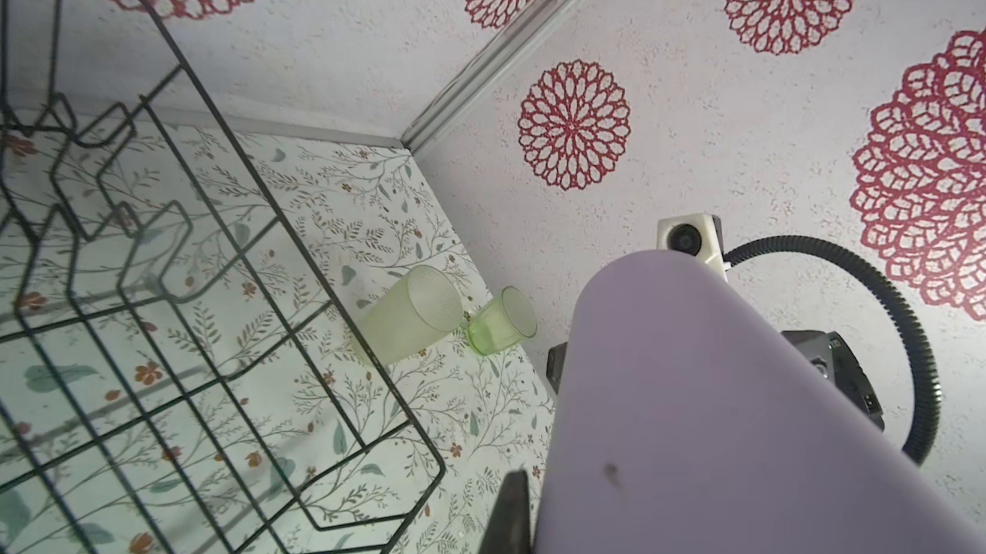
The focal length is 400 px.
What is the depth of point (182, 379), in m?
0.325
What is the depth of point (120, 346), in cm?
30.4
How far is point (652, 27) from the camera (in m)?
0.654
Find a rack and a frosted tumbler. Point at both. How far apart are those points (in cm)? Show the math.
Rack: at (165, 517), depth: about 27.9 cm
Frosted tumbler: at (417, 312), depth: about 40.9 cm
Gap across the image: about 18.0 cm
Depth gap = 40.9 - 27.9 = 13.0 cm
Distance = sqrt(gap across the image^2 + depth gap^2) = sqrt(18.0^2 + 13.0^2) = 22.2 cm
